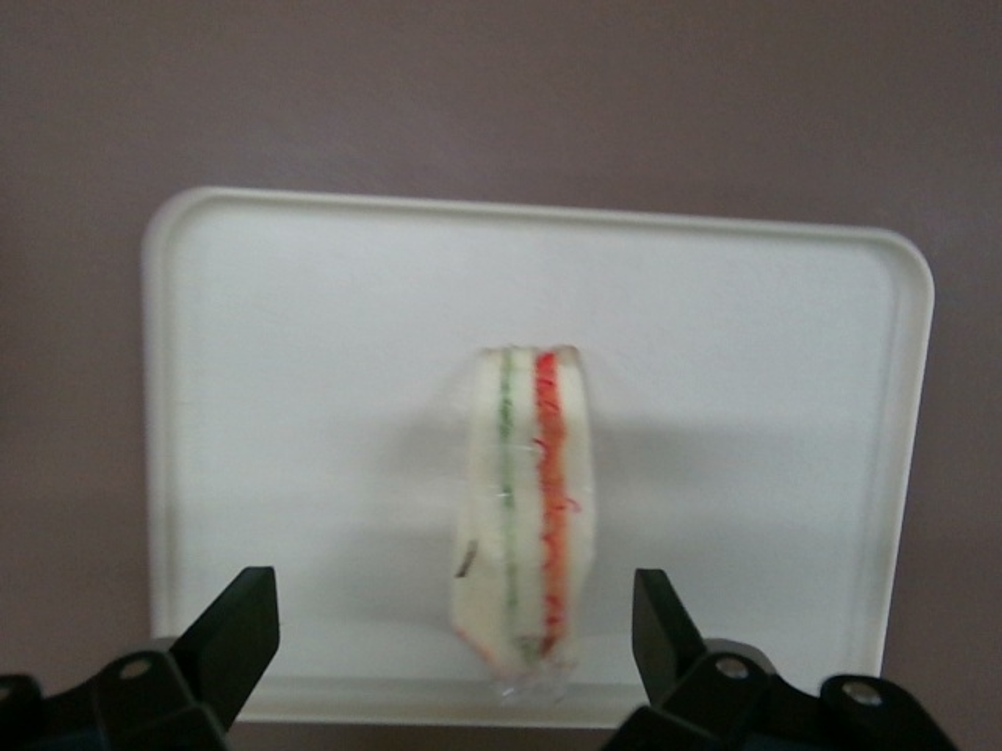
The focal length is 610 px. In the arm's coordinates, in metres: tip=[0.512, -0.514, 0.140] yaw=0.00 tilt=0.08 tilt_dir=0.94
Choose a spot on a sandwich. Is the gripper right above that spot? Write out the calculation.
Sandwich: pixel (523, 517)
Where the gripper would land: (465, 479)
Error right in the picture ≈ 0.023 m
Error up in the picture ≈ -0.010 m
Picture right, in the arm's axes = (cos(yaw), sin(yaw)) = (cos(0.00), sin(0.00)) = (1.000, 0.000)
Picture up, in the arm's axes = (-sin(yaw), cos(yaw)) = (0.000, 1.000)
Move = error right × picture right + error up × picture up = 0.023 × (1.000, 0.000) + (-0.010) × (0.000, 1.000) = (0.023, -0.010) m
Goal = tip + move = (0.512, -0.514) + (0.023, -0.010) = (0.535, -0.524) m
Distance to move = √(0.023² + (-0.010)²) = 0.025 m
Lined up (within 0.02 m)? 0.025 ≥ 0.02, so no
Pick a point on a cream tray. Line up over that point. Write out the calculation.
Cream tray: pixel (298, 391)
Where the gripper would land: (465, 479)
Error right in the picture ≈ -0.082 m
Error up in the picture ≈ 0.036 m
Picture right, in the arm's axes = (cos(yaw), sin(yaw)) = (cos(0.00), sin(0.00)) = (1.000, 0.000)
Picture up, in the arm's axes = (-sin(yaw), cos(yaw)) = (0.000, 1.000)
Move = error right × picture right + error up × picture up = -0.082 × (1.000, 0.000) + 0.036 × (0.000, 1.000) = (-0.082, 0.036) m
Goal = tip + move = (0.512, -0.514) + (-0.082, 0.036) = (0.430, -0.478) m
Distance to move = √((-0.082)² + 0.036²) = 0.090 m
Lined up before moving (within 0.02 m)? 0.090 ≥ 0.02, so no
